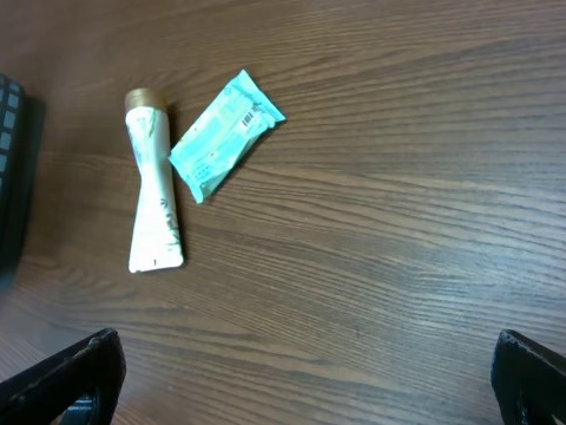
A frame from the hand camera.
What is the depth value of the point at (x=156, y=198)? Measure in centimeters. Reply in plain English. The depth of the point at (x=156, y=198) is 42.9 centimeters.
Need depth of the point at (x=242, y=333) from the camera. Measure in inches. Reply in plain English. Relative to the camera, the point at (x=242, y=333) sits at a depth of 14.6 inches.
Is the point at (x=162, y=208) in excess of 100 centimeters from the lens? No.
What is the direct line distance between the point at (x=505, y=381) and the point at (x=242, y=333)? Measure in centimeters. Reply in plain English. The segment joining the point at (x=505, y=381) and the point at (x=242, y=333) has a length of 30.9 centimeters.
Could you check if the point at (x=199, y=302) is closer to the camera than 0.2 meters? No.
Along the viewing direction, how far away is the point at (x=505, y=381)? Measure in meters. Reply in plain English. Looking through the camera, the point at (x=505, y=381) is about 0.086 meters away.
